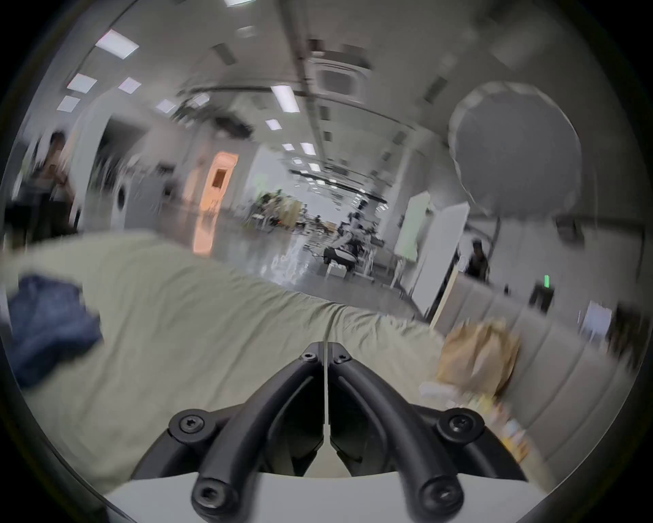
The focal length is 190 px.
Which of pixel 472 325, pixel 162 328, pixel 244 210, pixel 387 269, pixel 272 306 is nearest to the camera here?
pixel 162 328

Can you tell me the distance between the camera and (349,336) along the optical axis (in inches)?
28.24

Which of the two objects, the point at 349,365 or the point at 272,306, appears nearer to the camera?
the point at 349,365

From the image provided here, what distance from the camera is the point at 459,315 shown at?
2.556 ft

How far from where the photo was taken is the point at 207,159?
19.346 feet

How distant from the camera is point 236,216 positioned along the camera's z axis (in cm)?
648.5

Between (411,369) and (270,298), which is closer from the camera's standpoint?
(411,369)

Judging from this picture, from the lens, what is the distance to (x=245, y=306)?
710 millimetres

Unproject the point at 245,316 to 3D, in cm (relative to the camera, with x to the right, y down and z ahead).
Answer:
(-29.6, 19.6, 64.5)

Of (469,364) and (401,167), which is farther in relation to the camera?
(401,167)

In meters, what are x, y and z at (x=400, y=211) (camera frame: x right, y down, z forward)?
(2.278, -1.574, 5.602)

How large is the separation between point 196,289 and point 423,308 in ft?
9.27

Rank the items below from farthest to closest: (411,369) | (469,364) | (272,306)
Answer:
(272,306), (411,369), (469,364)

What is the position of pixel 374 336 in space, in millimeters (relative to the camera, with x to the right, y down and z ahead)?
(203, 315, 764)

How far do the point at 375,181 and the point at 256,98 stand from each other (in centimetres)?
496.4

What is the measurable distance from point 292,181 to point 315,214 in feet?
5.24

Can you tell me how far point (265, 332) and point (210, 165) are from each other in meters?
7.95

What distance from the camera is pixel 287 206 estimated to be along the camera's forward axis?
22.645 feet

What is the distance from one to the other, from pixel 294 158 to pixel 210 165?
10.959 ft

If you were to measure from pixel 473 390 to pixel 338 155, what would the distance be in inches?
301.41

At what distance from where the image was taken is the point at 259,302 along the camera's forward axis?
789 millimetres

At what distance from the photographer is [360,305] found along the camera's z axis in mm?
2632

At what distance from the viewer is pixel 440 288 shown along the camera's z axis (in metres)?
2.32
